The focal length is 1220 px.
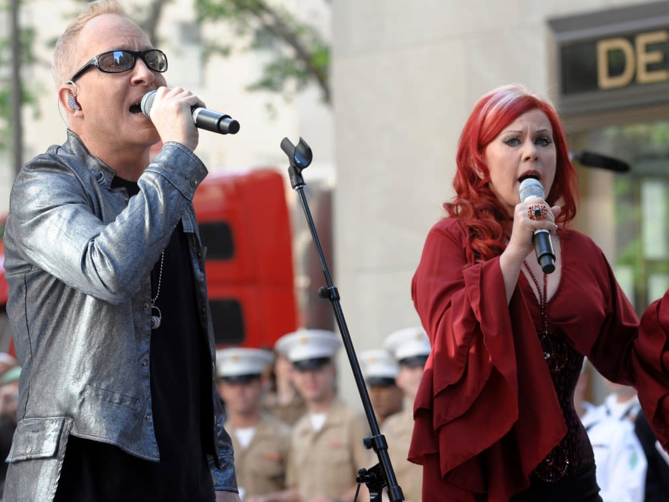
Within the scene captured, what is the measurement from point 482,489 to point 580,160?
3.33 m

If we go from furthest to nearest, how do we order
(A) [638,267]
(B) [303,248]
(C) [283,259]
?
(B) [303,248] > (C) [283,259] > (A) [638,267]

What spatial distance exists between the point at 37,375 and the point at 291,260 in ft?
43.9

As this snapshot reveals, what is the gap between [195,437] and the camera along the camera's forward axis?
10.0 feet

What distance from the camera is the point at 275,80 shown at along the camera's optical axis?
23.1m

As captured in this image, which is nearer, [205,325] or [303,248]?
[205,325]

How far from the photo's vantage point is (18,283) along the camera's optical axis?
2.99m

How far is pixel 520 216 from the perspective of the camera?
10.2ft

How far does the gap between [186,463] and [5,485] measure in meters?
0.44

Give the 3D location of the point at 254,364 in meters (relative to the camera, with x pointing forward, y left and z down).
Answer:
(9.23, 0.60, 0.86)

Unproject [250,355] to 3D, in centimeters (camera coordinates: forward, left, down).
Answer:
(942, 65, 81)

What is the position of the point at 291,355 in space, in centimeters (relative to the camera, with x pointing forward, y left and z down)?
(927, 32, 80)

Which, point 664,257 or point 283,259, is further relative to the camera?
point 283,259

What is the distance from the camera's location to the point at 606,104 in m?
10.1

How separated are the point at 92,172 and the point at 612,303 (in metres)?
1.59

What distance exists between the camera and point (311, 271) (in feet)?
58.8

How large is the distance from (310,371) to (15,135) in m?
8.96

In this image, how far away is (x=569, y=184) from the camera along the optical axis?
3749mm

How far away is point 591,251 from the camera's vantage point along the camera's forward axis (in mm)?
3657

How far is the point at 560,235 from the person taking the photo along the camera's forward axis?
3658 mm

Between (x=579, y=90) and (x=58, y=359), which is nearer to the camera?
(x=58, y=359)

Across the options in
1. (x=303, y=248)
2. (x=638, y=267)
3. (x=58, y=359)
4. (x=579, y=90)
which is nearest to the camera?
(x=58, y=359)

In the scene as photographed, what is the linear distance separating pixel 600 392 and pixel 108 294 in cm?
807
